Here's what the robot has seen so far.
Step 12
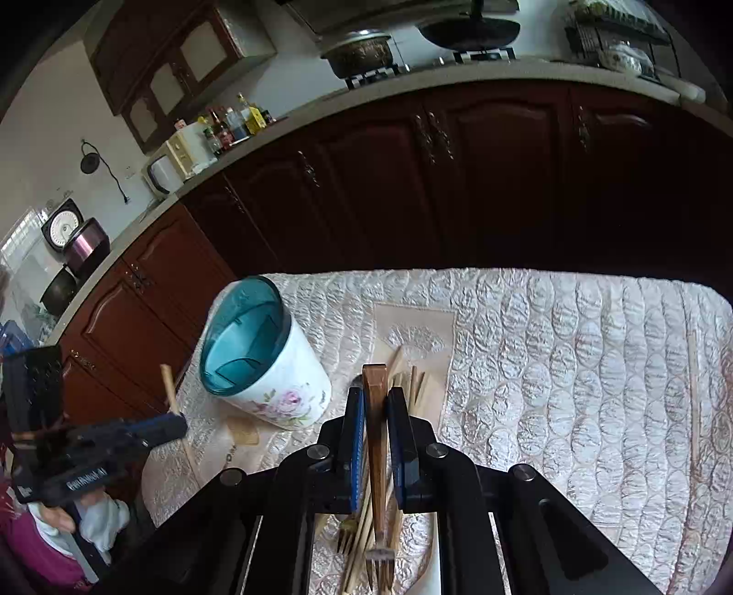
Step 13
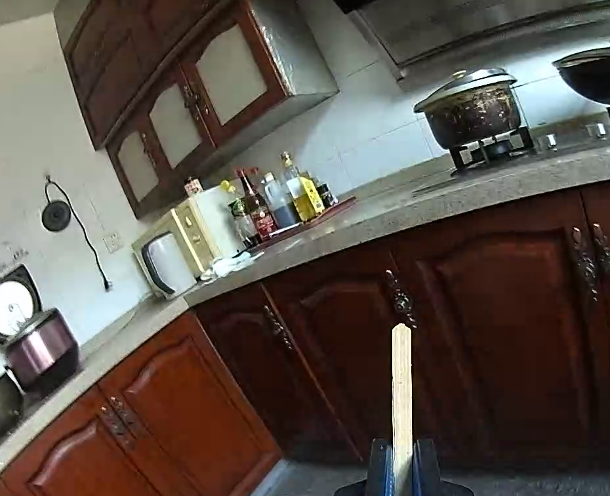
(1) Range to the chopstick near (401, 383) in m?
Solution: ~0.122m
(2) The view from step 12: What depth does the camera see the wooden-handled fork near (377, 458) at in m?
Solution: ~0.121m
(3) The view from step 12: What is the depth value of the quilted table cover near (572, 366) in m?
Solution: ~0.225m
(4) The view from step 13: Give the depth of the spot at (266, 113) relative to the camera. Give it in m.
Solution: ~1.251m
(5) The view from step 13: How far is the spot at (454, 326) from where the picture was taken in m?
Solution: ~0.807m
